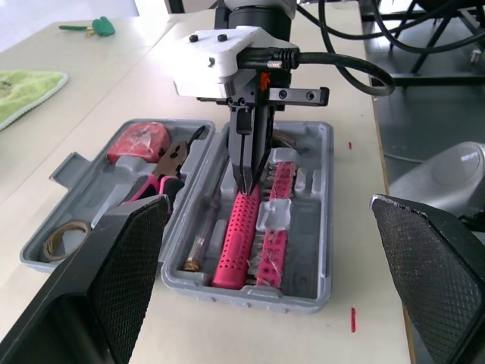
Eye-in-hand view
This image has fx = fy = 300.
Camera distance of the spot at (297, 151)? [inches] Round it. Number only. 12
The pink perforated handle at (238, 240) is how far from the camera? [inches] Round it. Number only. 9
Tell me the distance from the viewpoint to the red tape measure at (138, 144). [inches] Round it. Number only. 13
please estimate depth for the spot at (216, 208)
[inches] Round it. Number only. 10
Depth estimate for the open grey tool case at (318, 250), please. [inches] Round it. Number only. 9
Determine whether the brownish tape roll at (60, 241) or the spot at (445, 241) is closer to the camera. spot at (445, 241)
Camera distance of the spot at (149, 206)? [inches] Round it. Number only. 3
